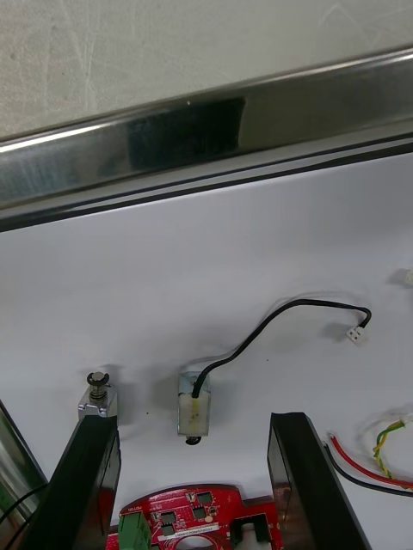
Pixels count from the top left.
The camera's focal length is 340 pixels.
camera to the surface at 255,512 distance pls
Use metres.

0.147

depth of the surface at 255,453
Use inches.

5.4

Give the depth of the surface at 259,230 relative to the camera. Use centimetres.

9.8

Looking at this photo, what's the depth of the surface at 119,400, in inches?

4.8

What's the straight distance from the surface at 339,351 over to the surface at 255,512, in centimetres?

8.7

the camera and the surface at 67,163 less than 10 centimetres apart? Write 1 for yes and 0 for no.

1

